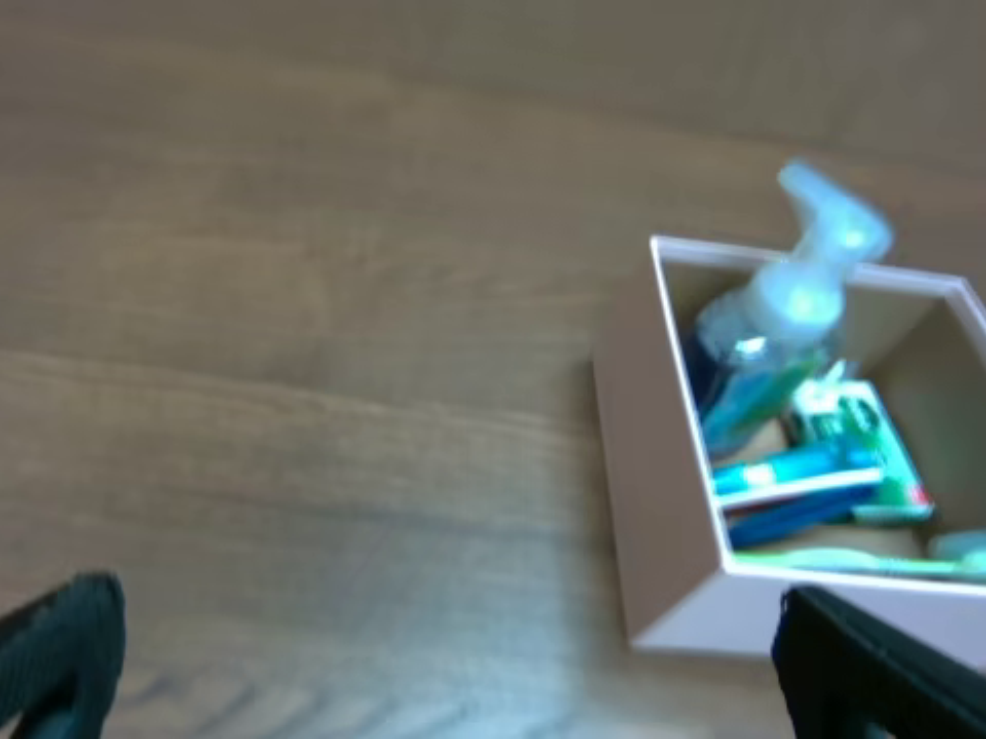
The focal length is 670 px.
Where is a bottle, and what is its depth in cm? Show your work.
Position in the image: (765, 337)
Edges: (729, 294), (836, 355)
Span in the image = √((836 - 729)² + (355 - 294)²) = 123 px
True span ≈ 6.0 cm
Depth = focal length · true span / span in the image = 670 · 6.0 / 123 = 32.7 cm
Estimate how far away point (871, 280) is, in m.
0.374
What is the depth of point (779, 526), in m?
0.355
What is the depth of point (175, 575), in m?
0.314
